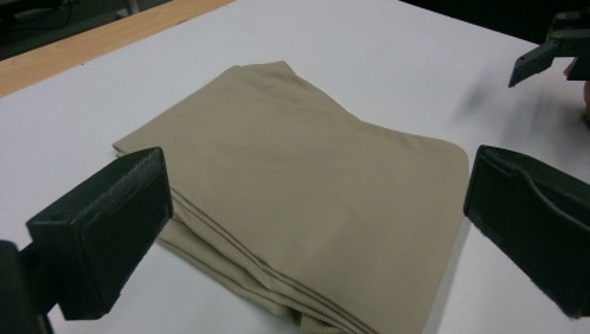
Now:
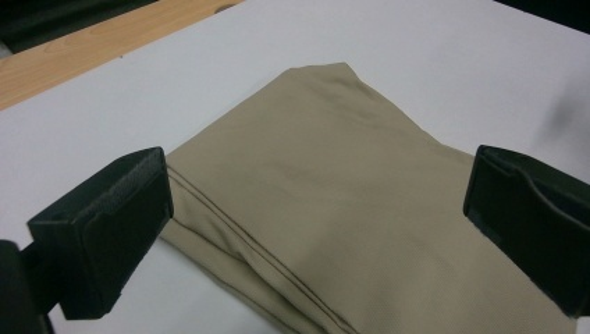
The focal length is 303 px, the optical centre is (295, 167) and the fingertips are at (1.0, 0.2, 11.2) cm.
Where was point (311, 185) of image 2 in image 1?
[245, 159]
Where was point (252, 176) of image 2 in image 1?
[193, 154]
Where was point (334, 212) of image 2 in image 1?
[264, 179]
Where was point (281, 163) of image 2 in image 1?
[220, 142]
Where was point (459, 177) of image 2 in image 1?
[377, 148]
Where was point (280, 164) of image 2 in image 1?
[219, 144]
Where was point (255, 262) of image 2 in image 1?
[190, 221]
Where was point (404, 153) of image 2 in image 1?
[328, 130]
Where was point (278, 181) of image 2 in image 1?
[216, 157]
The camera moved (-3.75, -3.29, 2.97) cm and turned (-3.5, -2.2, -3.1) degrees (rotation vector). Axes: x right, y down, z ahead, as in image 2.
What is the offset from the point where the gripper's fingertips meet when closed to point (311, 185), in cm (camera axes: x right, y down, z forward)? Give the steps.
In image 1: (245, 159)
Lens distortion: small
Corrected for the turn = (245, 159) rotated by (3.5, 2.2, 3.1) degrees = (258, 138)
Shift in x = 258 - 311 = -53 px
Pixels from centre = 258 - 295 = -37 px
Depth = (focal length * move right - pixels from centre * move ahead) / shift = (303 * (-3.75) - (-37) * 2.97) / (-53) = (-1136.25 - (-109.89)) / (-53) = -1026.36 / (-53) = 19.4 cm
Right of the camera = (x - centre x) * depth / focal length = (311 - 295) * 19.4 / 303 = 1.0 cm
Down from the camera = (y - centre y) * depth / focal length = (185 - 167) * 19.4 / 303 = 1.2 cm
From the fingertips = (right, down, depth) - fingertips = (1.0, 1.2, 19.4) - (1.0, 0.2, 11.2) = (0.0, 1.0, 8.2) cm
Between the fingers? no
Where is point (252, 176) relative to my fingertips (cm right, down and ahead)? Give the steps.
In image 1: (193, 154)
Lens distortion: small
Corrected for the turn = (193, 154) rotated by (3.5, 2.2, 3.1) degrees = (207, 131)
Shift in x = 207 - 252 = -45 px
Pixels from centre = 207 - 295 = -88 px
Depth = (focal length * move right - pixels from centre * move ahead) / shift = (303 * (-3.75) - (-88) * 2.97) / (-45) = (-1136.25 - (-261.36)) / (-45) = -874.89 / (-45) = 19.4 cm
Right of the camera = (x - centre x) * depth / focal length = (252 - 295) * 19.4 / 303 = -2.8 cm
Down from the camera = (y - centre y) * depth / focal length = (176 - 167) * 19.4 / 303 = 0.6 cm
From the fingertips = (right, down, depth) - fingertips = (-2.8, 0.6, 19.4) - (1.0, 0.2, 11.2) = (-3.8, 0.4, 8.2) cm
Between the fingers? no
